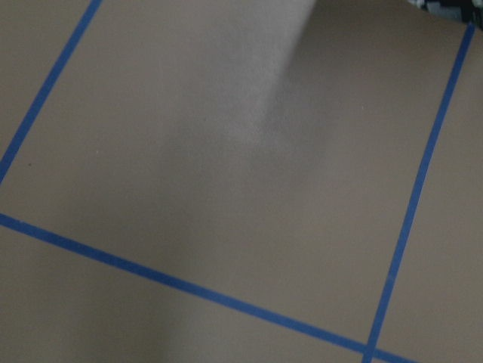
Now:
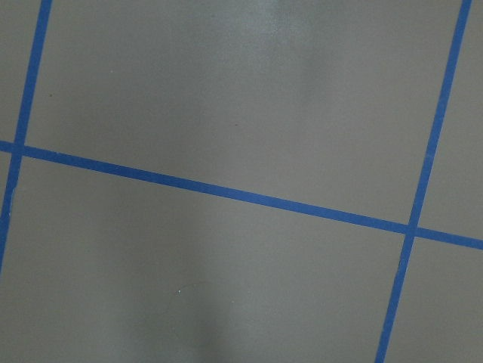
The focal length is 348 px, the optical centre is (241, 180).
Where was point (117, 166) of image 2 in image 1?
[82, 247]
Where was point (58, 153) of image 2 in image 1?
[23, 225]
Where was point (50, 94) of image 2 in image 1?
[31, 165]
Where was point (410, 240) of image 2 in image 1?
[368, 361]
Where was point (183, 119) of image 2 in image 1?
[160, 208]
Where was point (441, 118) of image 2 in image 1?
[403, 242]
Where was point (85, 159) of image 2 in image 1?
[50, 235]
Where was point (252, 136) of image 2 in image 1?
[225, 235]
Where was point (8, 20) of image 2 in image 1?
[8, 90]
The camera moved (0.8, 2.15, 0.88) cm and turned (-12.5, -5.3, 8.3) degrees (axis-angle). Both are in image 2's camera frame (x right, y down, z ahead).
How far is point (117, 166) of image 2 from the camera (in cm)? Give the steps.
In image 1: (82, 247)
Lens distortion: small
Corrected for the turn = (82, 247) rotated by (12.5, 5.3, -8.3) degrees = (128, 188)
Shift in y = 188 − 166 = 22 px
Pixels from centre = 188 − 180 = 8 px
Depth = (focal length × move down − pixels from centre × move ahead) / shift = (348 × 2.15 − 8 × 0.88) / 22 = (748.2 − 7.04) / 22 = 741.16 / 22 = 33.7 cm
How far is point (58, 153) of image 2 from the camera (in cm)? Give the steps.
In image 1: (23, 225)
Lens distortion: small
Corrected for the turn = (23, 225) rotated by (12.5, 5.3, -8.3) degrees = (71, 175)
Shift in y = 175 − 153 = 22 px
Pixels from centre = 175 − 180 = -5 px
Depth = (focal length × move down − pixels from centre × move ahead) / shift = (348 × 2.15 − (-5) × 0.88) / 22 = (748.2 − (-4.4)) / 22 = 752.6 / 22 = 34.2 cm
